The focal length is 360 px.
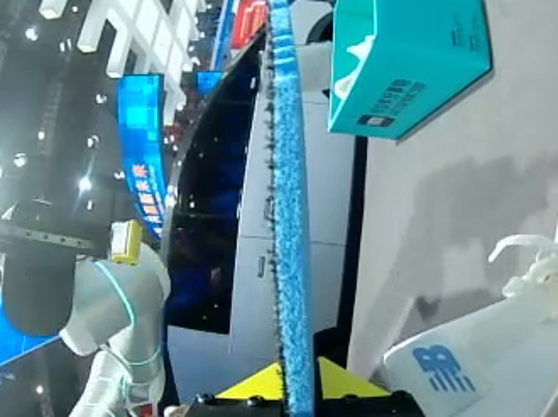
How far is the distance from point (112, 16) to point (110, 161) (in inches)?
116.53

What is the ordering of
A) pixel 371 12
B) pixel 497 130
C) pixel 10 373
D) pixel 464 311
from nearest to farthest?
1. pixel 497 130
2. pixel 464 311
3. pixel 371 12
4. pixel 10 373

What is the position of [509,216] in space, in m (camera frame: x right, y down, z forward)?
(0.219, 0.005, 0.292)

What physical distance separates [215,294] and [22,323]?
2.606m

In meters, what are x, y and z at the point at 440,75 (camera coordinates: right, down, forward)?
(0.185, -0.160, 0.369)

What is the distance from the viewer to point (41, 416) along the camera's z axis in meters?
4.770

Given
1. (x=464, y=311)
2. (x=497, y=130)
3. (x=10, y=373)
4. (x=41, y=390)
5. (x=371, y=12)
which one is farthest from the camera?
(x=41, y=390)

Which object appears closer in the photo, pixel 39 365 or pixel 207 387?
pixel 207 387

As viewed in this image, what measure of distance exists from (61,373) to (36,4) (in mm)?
6624

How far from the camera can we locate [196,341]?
8.563ft

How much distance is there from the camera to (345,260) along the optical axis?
2608 mm

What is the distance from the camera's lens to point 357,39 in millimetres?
681

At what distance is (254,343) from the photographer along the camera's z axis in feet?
8.387

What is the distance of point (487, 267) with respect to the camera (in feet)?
1.054

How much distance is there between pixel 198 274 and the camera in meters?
2.751

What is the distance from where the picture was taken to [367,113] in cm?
55.1

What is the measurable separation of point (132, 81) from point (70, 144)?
1.758 meters

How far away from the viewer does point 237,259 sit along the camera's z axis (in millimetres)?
2624

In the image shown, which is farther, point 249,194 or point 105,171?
point 105,171

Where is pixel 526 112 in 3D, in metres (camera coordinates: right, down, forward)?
(0.226, -0.094, 0.266)

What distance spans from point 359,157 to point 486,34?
2.350 metres

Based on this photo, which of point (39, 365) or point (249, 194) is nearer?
point (249, 194)

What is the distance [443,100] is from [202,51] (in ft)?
24.228
